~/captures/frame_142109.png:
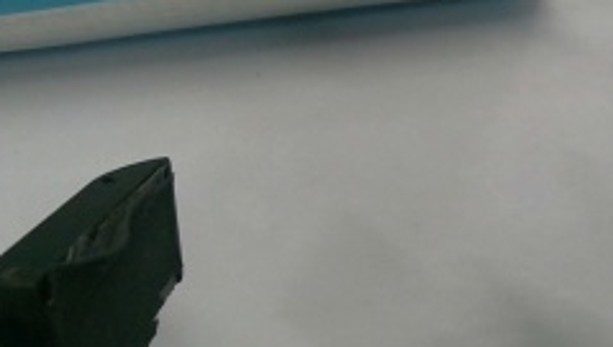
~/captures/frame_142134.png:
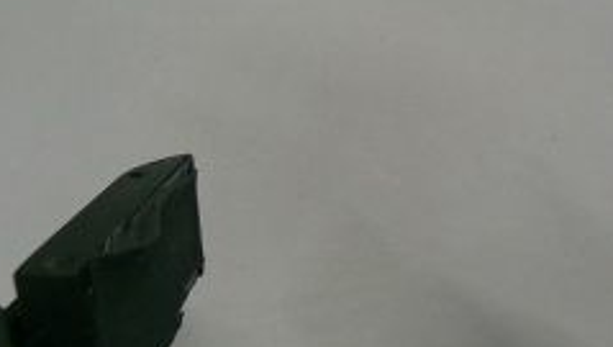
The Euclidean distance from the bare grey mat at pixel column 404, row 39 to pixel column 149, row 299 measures 11.8 centimetres.
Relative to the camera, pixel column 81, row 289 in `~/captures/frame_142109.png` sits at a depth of 6.8 centimetres.
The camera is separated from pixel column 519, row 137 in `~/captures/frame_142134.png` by 15.1 centimetres.
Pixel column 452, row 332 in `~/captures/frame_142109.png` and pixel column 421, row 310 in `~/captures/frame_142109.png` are 0.8 centimetres apart.
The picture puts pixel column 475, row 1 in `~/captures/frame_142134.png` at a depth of 17.9 centimetres.
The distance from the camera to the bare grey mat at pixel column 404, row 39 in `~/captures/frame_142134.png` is 17.0 centimetres.
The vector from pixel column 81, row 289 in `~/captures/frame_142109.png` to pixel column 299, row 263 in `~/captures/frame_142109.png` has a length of 6.7 centimetres.
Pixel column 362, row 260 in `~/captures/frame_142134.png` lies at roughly 13.3 centimetres from the camera.
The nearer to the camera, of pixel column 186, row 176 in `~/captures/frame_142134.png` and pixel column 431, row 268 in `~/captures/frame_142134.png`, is pixel column 186, row 176 in `~/captures/frame_142134.png`.
